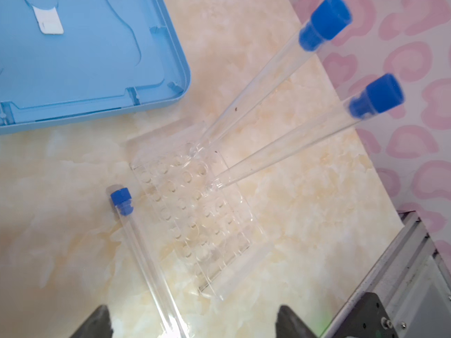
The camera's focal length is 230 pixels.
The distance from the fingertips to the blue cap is 13 centimeters.
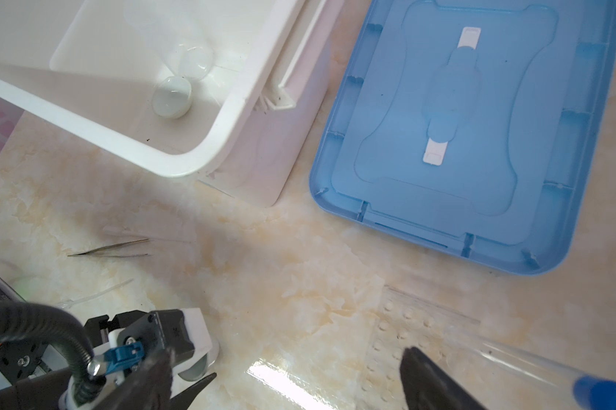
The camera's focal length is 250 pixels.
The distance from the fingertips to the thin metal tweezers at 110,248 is 37 centimeters.
